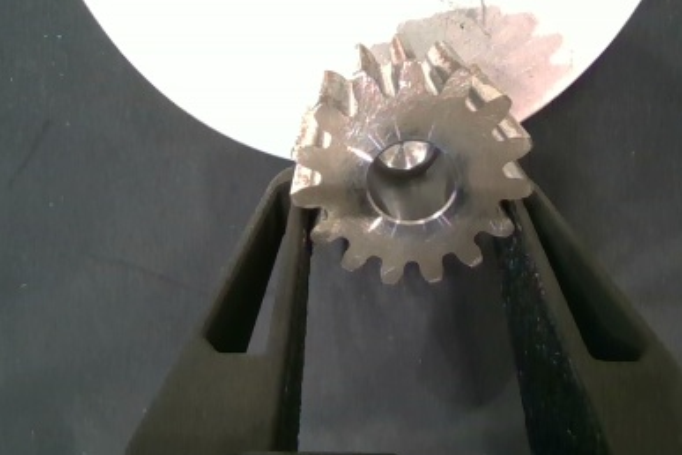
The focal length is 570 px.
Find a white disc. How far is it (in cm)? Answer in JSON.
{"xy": [229, 25], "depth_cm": 13.3}
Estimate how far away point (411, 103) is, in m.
0.10
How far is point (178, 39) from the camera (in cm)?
13.4
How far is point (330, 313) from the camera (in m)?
0.17
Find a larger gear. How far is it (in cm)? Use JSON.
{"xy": [413, 141], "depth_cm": 10.6}
